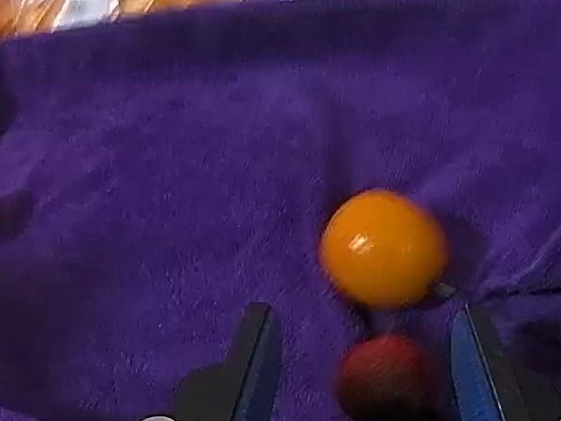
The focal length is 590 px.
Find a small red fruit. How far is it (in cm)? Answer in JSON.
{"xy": [386, 378], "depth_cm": 12.4}
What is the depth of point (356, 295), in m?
0.15
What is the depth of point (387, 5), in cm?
24.4
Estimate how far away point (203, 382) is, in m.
0.09
